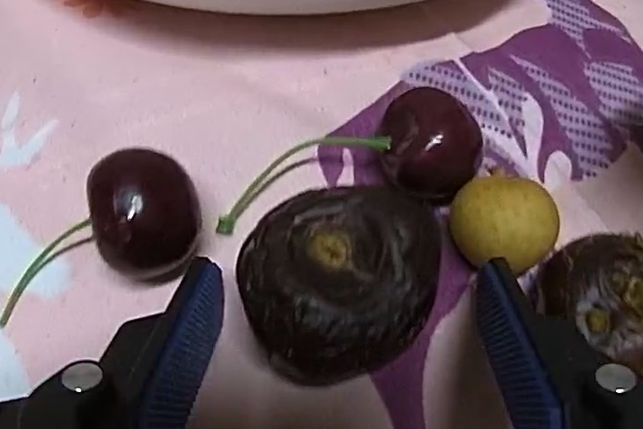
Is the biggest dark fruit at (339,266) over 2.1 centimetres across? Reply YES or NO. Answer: YES.
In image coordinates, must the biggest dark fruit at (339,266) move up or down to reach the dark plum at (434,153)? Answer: Up.
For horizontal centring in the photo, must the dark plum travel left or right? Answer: Left.
